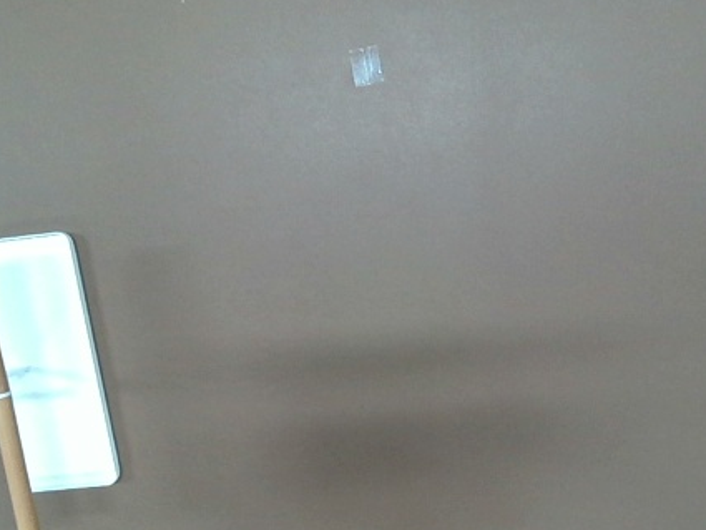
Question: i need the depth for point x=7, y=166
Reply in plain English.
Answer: 59.2 centimeters.

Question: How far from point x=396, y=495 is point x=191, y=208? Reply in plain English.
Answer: My estimate is 32.3 centimeters.

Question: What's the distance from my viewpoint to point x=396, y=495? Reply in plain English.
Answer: Its depth is about 59.2 centimeters.

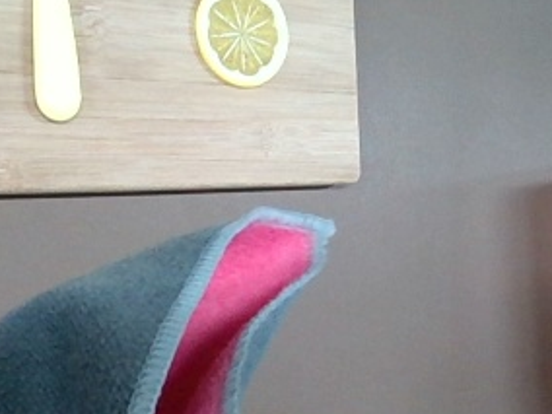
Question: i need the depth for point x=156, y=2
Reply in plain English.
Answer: 39.5 centimeters.

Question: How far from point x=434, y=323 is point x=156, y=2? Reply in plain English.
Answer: My estimate is 28.9 centimeters.

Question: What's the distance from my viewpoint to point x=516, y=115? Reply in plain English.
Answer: Its depth is about 59.8 centimeters.

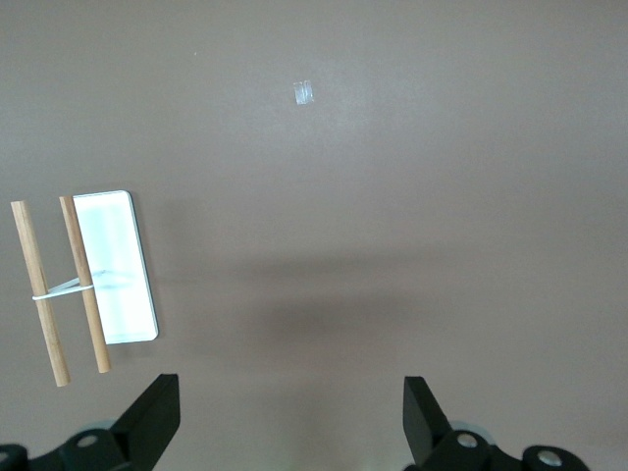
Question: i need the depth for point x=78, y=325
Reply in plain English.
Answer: 61.8 centimeters.

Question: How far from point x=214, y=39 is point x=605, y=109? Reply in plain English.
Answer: My estimate is 55.5 centimeters.

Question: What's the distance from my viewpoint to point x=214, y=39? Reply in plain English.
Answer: Its depth is about 52.9 centimeters.

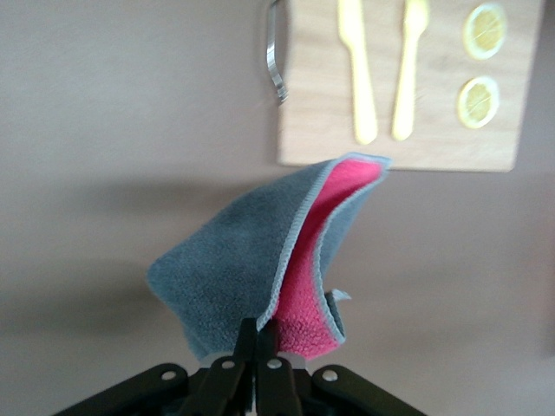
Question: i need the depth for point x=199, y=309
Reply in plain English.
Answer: 16.8 centimeters.

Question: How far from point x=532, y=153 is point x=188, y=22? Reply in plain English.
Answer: My estimate is 48.3 centimeters.

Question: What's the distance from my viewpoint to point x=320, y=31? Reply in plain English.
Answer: Its depth is about 31.8 centimeters.

